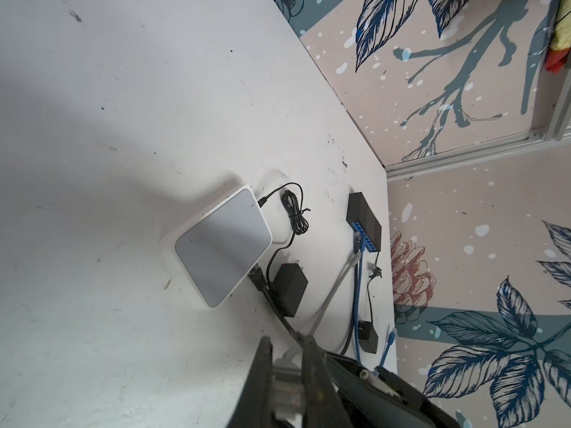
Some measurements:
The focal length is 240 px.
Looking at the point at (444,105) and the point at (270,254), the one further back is the point at (444,105).
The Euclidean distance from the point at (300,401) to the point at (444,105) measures 0.74 meters.
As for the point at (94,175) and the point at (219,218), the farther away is the point at (219,218).
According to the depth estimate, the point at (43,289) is 0.14 meters from the camera.
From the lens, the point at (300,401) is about 0.08 meters away.
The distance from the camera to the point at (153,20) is 0.21 meters.
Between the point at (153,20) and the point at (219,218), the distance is 0.18 meters.
